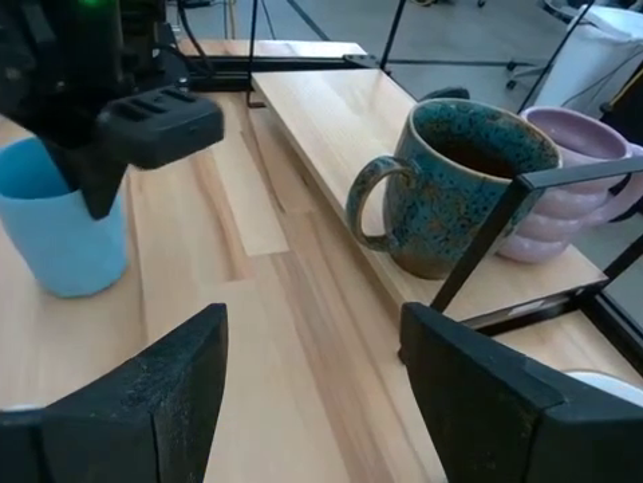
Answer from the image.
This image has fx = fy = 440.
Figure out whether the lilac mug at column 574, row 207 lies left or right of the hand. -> Right.
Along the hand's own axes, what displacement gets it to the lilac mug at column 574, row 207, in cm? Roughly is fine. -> 21 centimetres right; 3 centimetres down; 21 centimetres forward.
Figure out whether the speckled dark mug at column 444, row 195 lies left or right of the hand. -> Right.
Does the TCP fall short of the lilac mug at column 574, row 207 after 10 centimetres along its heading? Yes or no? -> Yes.
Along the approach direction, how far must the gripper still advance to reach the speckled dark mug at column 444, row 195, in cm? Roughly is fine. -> 17 centimetres.
